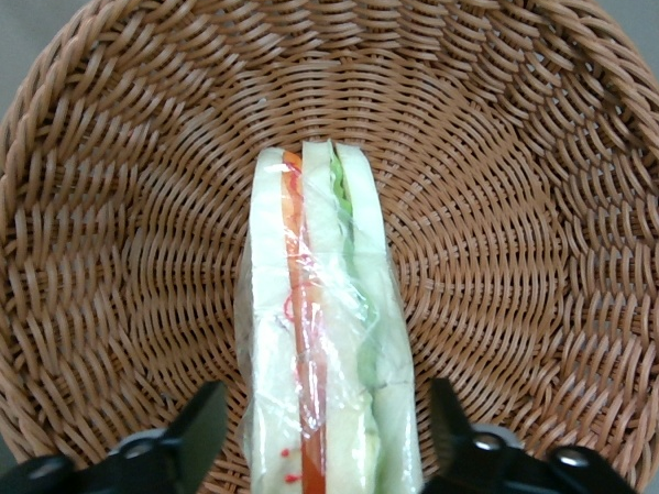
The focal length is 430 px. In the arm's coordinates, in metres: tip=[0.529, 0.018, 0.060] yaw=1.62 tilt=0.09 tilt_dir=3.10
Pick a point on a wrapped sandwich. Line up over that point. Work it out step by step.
Wrapped sandwich: pixel (321, 329)
Spot straight below the gripper: (323, 373)
Offset right in the picture ≈ 0.002 m
Offset up in the picture ≈ 0.026 m
Picture right, in the arm's axes = (cos(yaw), sin(yaw)) = (cos(1.62), sin(1.62)) = (-0.049, 0.999)
Picture up, in the arm's axes = (-sin(yaw), cos(yaw)) = (-0.999, -0.049)
Move = offset right × picture right + offset up × picture up = 0.002 × (-0.049, 0.999) + 0.026 × (-0.999, -0.049) = (-0.026, 0.001) m
Target = tip + move = (0.529, 0.018) + (-0.026, 0.001) = (0.503, 0.019) m
Length of the move = √((-0.026)² + 0.001²) = 0.026 m
Lined up before the move (within 0.02 m)? 0.026 ≥ 0.02, so no
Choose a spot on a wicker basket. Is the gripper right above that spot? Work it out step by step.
Wicker basket: pixel (528, 130)
Spot straight below the gripper: (323, 373)
Offset right in the picture ≈ 0.097 m
Offset up in the picture ≈ 0.098 m
Picture right, in the arm's axes = (cos(yaw), sin(yaw)) = (cos(1.62), sin(1.62)) = (-0.049, 0.999)
Picture up, in the arm's axes = (-sin(yaw), cos(yaw)) = (-0.999, -0.049)
Move = offset right × picture right + offset up × picture up = 0.097 × (-0.049, 0.999) + 0.098 × (-0.999, -0.049) = (-0.103, 0.092) m
Target = tip + move = (0.529, 0.018) + (-0.103, 0.092) = (0.426, 0.110) m
Length of the move = √((-0.103)² + 0.092²) = 0.138 m
Lined up (within 0.02 m)? 0.138 ≥ 0.02, so no
